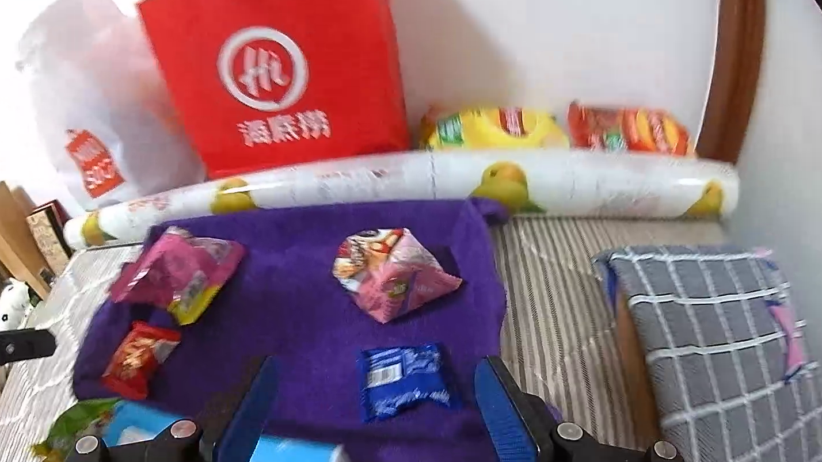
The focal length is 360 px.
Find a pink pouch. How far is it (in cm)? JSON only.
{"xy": [393, 276], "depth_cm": 22.8}
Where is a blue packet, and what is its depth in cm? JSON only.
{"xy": [404, 380], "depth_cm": 20.6}
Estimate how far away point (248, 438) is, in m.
0.080
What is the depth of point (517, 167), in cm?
27.2
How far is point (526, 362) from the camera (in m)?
0.225
